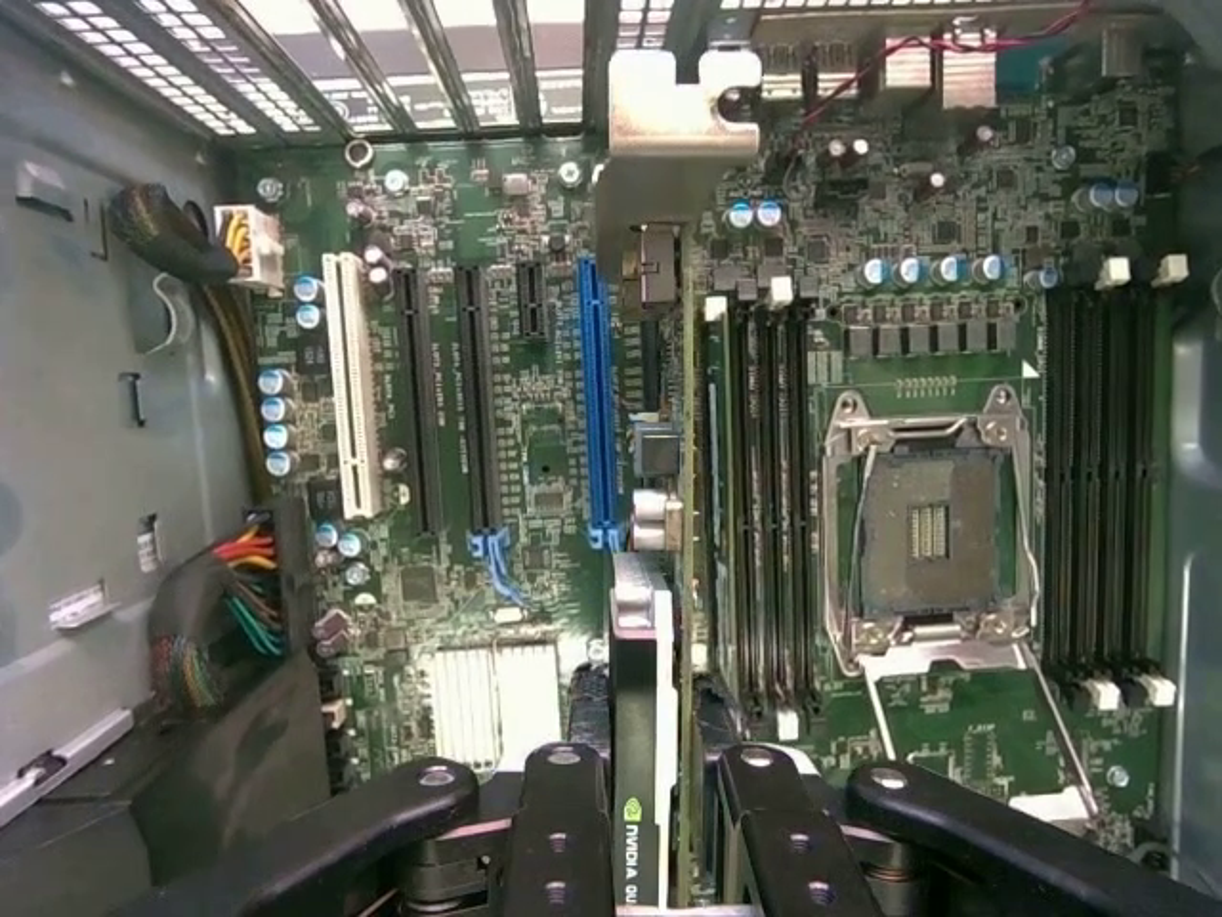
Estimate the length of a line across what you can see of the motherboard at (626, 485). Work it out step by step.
Actual size ≈ 30.5 cm
Opposite edges: (305, 500), (1164, 461)
Apparent size = √((1164 − 305)² + (500 − 461)²) = 860 px
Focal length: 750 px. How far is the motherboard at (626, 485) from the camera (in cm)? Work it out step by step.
Distance from the camera = focal length × actual size / apparent size = 750 × 30.5 / 860 = 26.6 cm
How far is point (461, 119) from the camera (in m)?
0.23
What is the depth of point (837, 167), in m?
0.25
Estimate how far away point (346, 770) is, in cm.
26.9
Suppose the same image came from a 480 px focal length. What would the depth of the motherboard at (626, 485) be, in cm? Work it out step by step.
Distance from the camera = focal length × actual size / apparent size = 480 × 30.5 / 860 = 17.0 cm
